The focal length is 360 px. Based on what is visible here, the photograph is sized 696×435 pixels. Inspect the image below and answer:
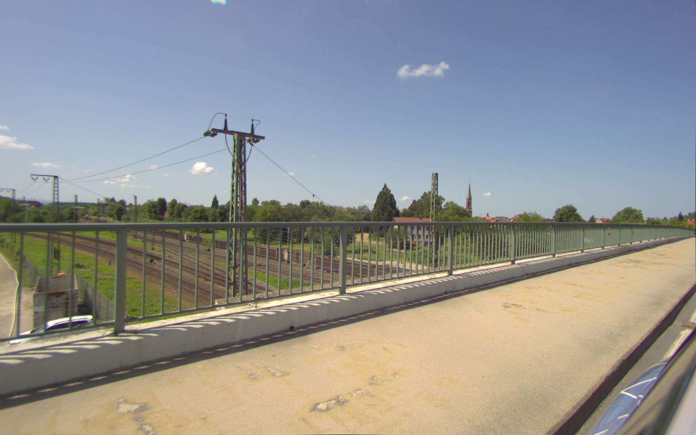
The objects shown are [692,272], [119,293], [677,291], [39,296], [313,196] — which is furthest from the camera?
[119,293]

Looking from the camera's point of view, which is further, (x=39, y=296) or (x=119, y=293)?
(x=119, y=293)

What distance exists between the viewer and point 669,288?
670 centimetres

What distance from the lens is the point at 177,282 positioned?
45.4 m

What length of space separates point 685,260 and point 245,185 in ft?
53.6

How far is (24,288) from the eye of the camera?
37.3m

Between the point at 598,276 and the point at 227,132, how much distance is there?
1440 cm

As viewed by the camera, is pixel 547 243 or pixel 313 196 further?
pixel 313 196

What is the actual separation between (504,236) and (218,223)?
20.0ft

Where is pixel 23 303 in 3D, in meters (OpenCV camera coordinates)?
(-28.27, 7.68, 31.79)

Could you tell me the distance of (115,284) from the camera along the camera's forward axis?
41.3m

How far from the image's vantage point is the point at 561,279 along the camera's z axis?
24.1 ft

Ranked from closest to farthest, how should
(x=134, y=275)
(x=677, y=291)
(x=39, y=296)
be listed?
(x=677, y=291) → (x=39, y=296) → (x=134, y=275)

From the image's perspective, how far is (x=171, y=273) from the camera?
51.3m

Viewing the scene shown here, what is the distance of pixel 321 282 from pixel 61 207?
33654 millimetres

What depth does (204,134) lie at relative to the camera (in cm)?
1601

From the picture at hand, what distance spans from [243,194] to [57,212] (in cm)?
4220

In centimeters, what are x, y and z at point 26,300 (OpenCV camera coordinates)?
(-2870, 757, 3260)

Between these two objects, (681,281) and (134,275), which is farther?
(134,275)

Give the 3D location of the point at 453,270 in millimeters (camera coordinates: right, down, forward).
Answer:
(2216, 1114, 7255)

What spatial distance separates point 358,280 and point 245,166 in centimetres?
3710

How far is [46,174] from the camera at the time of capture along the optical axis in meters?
44.1

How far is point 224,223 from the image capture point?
3591 millimetres
